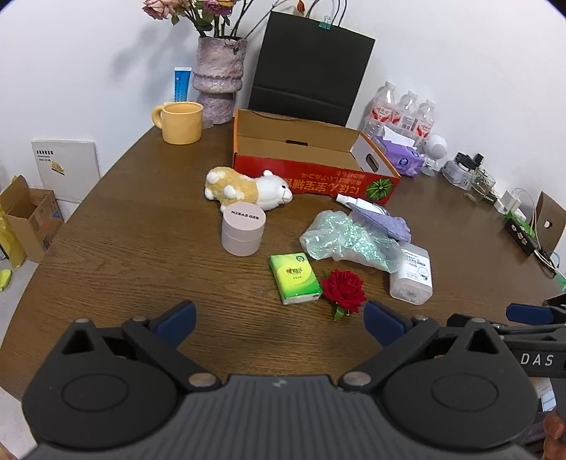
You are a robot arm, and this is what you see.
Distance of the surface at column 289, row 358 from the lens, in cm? 26.6
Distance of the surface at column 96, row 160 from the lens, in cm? 82.4
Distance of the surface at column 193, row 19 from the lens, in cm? 41.8
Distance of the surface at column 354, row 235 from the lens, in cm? 35.2
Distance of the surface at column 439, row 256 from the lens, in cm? 45.4
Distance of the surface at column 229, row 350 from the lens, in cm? 25.9
